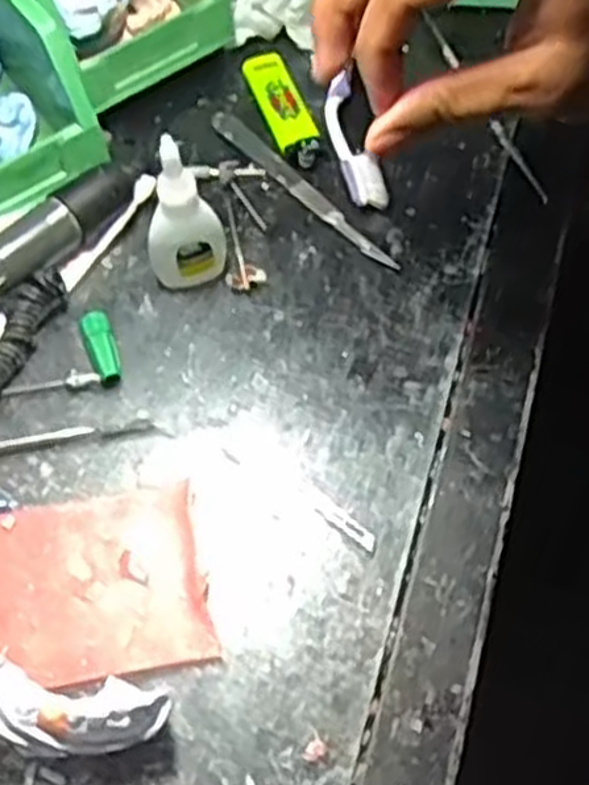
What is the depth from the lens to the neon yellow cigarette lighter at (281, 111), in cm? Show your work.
Opposite edges: (256, 54), (312, 167)
True span across the view ≈ 6.8 cm
Apparent span = √((312 − 256)² + (167 − 54)²) = 126 px
Focal length ≈ 980 px
Depth = focal length × true span / apparent span = 980 × 6.8 / 126 = 52.9 cm
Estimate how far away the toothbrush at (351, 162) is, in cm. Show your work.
Opposite edges: (339, 73), (382, 211)
True span across the view ≈ 7.3 cm
Apparent span = √((382 − 339)² + (211 − 73)²) = 145 px
Depth = focal length × true span / apparent span = 980 × 7.3 / 145 = 49.3 cm
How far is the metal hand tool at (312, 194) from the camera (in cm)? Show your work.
Opposite edges: (214, 113), (391, 269)
True span across the view ≈ 12.1 cm
Apparent span = √((391 − 214)² + (269 − 113)²) = 236 px
Depth = focal length × true span / apparent span = 980 × 12.1 / 236 = 50.2 cm
